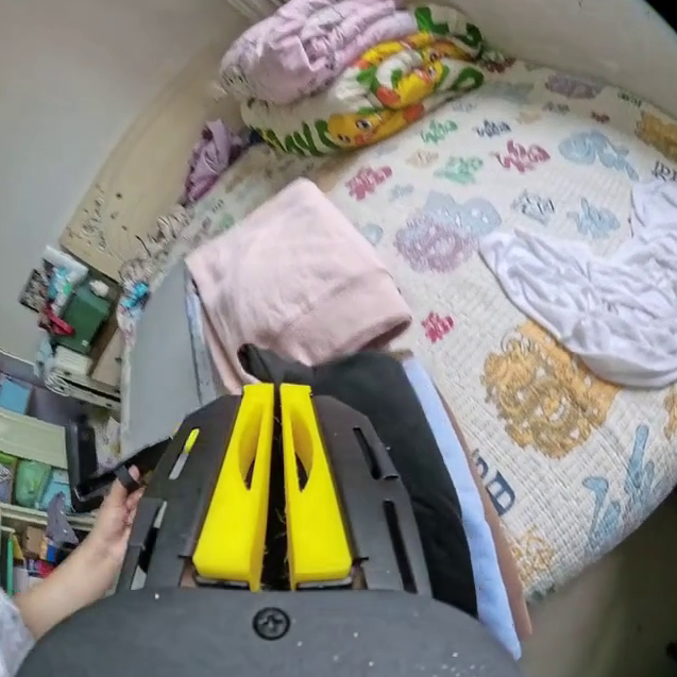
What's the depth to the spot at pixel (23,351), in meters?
1.779m.
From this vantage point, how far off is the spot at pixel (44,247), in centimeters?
Maybe 152.8cm.
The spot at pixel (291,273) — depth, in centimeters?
44.5cm or so.
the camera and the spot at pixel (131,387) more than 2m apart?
no
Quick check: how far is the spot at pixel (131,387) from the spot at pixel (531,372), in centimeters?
Roughly 137.4cm in a straight line.
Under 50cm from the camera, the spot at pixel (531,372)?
yes
